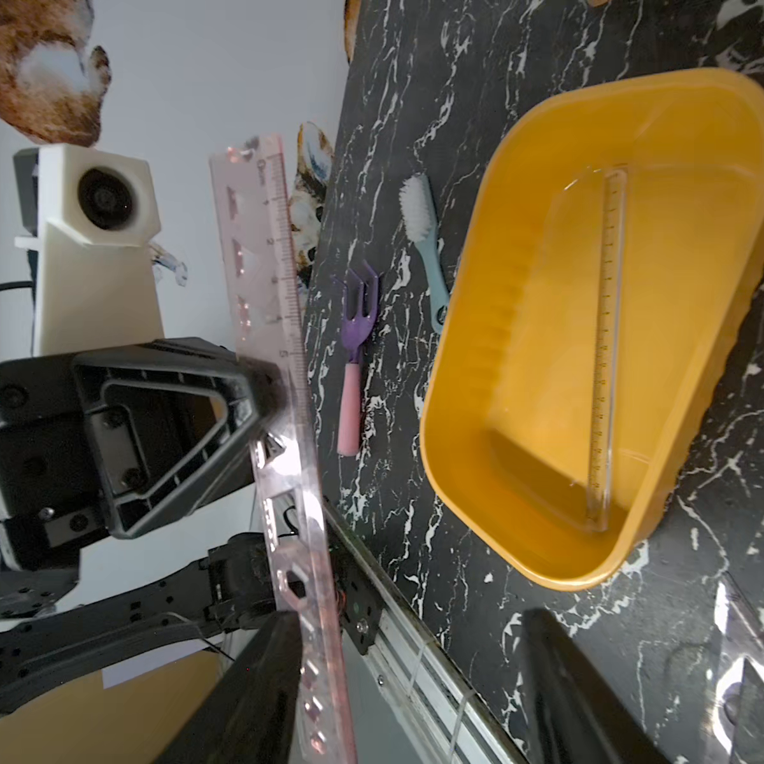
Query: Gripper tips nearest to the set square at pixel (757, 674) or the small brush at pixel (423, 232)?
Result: The set square.
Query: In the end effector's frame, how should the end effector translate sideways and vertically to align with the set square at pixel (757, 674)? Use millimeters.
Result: 170 millimetres right, then 124 millimetres down.
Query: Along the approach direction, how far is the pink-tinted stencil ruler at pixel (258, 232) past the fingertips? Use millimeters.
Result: 80 millimetres.
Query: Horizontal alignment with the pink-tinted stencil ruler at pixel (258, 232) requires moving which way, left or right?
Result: Left.
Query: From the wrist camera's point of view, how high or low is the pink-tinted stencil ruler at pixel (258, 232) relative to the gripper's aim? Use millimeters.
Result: 68 millimetres up.
